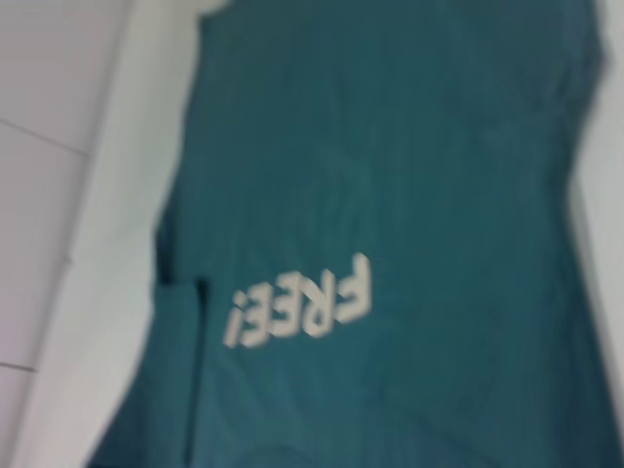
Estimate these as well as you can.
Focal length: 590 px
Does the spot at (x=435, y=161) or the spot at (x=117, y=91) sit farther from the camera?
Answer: My answer is the spot at (x=117, y=91).
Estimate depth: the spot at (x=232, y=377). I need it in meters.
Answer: Roughly 0.512 meters.
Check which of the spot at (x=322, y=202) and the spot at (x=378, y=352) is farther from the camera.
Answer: The spot at (x=322, y=202) is farther.
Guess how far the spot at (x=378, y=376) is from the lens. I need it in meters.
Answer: 0.388 meters from the camera.
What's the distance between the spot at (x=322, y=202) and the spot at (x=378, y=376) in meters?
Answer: Around 0.167 meters, point to point.
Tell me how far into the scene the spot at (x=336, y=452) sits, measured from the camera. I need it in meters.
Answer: The depth is 0.393 meters.
